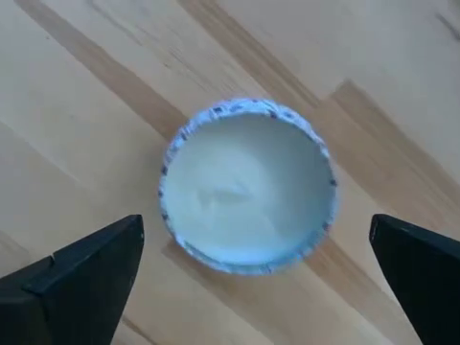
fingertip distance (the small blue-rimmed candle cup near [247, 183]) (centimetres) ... 1.6
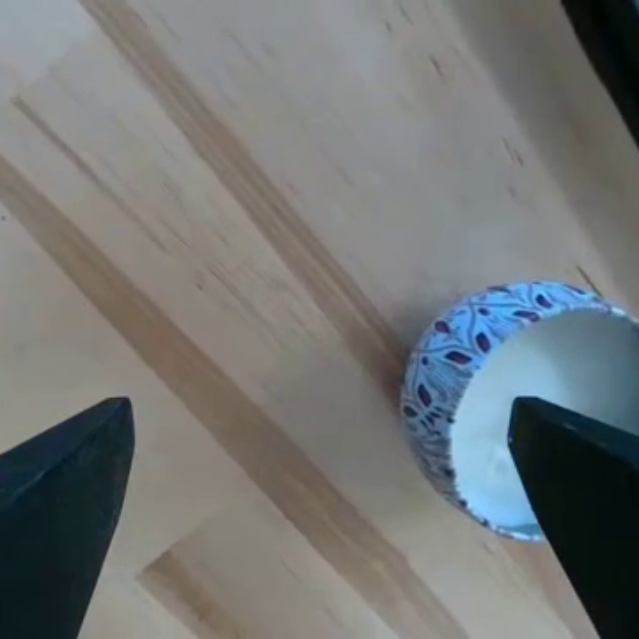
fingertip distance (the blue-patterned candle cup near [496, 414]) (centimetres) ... 4.9
